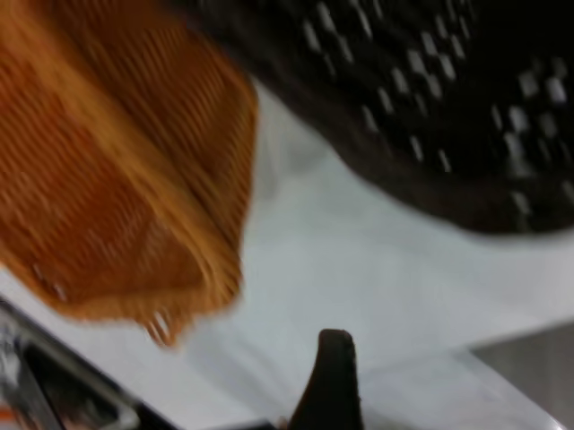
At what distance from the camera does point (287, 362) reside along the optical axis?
18.43 inches

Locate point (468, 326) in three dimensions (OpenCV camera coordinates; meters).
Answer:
(0.109, 0.063, 0.321)

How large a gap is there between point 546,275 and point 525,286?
0.015 metres

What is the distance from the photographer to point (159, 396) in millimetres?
733

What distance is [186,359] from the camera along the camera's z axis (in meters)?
0.586

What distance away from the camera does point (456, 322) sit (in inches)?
12.71

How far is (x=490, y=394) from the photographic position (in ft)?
1.173

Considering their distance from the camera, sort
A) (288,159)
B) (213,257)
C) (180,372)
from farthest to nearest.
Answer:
1. (180,372)
2. (288,159)
3. (213,257)

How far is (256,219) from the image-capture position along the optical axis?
13.54 inches

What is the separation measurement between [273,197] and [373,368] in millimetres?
166

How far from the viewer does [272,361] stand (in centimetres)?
48.2

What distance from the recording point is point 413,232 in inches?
11.38

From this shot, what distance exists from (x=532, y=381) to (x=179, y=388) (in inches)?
17.77

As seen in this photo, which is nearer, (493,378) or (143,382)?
(493,378)

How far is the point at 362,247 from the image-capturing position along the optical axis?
12.45 inches

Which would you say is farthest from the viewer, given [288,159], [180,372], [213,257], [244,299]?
[180,372]

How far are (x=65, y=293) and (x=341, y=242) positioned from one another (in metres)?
0.166

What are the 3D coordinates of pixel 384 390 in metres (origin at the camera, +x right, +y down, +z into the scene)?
(0.078, 0.130, 0.419)

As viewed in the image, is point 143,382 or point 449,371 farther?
point 143,382

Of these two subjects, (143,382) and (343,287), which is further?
(143,382)

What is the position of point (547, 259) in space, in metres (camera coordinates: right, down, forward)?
(0.125, 0.019, 0.260)

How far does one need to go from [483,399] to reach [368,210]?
0.169 metres

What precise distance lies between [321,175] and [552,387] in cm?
18.5
